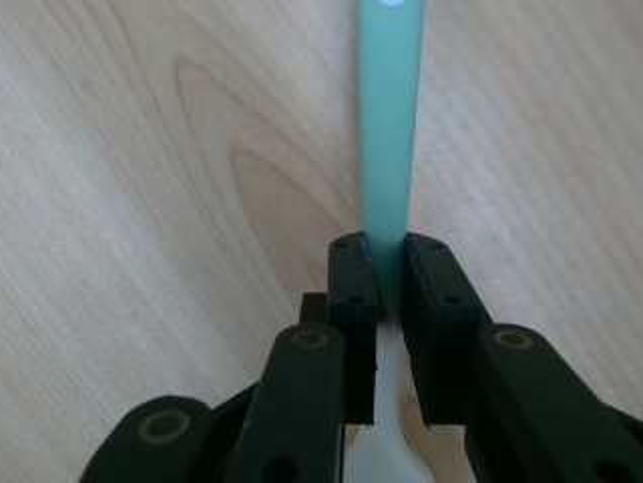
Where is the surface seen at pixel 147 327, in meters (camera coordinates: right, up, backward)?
(-0.051, -0.025, -0.132)

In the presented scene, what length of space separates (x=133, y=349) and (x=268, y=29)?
0.328 ft

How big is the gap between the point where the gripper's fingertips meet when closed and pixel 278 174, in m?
0.04

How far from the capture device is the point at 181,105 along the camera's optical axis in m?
0.12

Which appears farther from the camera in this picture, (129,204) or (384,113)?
(129,204)

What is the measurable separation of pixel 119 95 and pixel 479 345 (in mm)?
113

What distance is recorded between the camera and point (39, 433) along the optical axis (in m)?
0.14

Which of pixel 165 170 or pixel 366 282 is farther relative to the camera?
pixel 165 170

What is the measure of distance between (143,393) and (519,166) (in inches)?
5.10

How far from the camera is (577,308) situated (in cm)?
12.4

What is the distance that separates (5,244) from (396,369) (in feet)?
0.39

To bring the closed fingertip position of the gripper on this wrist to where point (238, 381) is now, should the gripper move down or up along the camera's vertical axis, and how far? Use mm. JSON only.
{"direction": "down", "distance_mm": 34}

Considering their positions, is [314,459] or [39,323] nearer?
[314,459]

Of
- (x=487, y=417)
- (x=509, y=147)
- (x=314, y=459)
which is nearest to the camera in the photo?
(x=314, y=459)

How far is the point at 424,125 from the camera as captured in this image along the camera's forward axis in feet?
0.39

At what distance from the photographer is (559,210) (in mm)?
121

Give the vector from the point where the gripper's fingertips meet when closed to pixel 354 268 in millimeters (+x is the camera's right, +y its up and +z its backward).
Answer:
(-9, 3, 26)

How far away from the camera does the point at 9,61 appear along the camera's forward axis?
0.12 m

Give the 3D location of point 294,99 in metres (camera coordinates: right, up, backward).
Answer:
(-0.007, 0.039, -0.121)

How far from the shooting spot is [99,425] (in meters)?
0.14

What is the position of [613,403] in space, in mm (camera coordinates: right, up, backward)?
(89, -49, -127)

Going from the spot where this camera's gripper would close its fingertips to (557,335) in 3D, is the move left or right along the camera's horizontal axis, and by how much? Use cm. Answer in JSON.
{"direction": "right", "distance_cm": 5.5}

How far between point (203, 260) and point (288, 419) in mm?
81

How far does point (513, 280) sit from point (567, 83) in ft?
0.19

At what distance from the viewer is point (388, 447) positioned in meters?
0.12

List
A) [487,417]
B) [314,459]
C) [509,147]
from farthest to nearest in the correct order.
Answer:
[509,147], [487,417], [314,459]

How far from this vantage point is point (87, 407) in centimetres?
13.6
